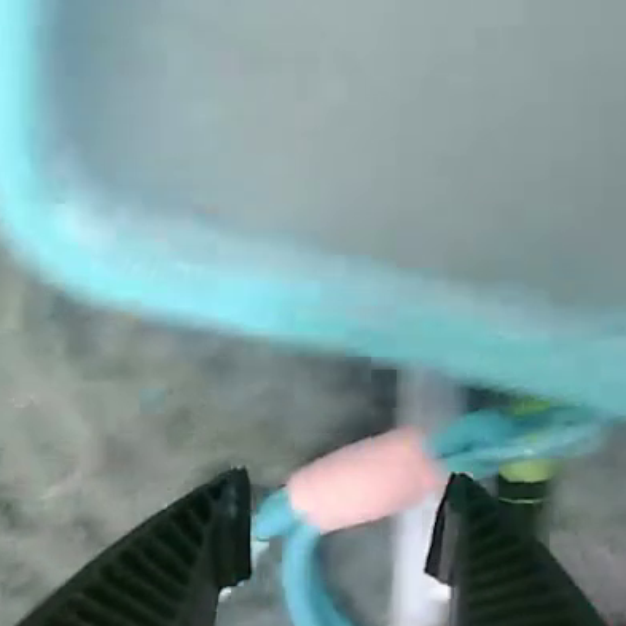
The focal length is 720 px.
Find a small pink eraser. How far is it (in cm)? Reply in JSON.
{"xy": [378, 477], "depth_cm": 14.7}
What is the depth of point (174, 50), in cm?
12.7
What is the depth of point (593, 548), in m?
0.164
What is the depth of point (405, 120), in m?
0.131
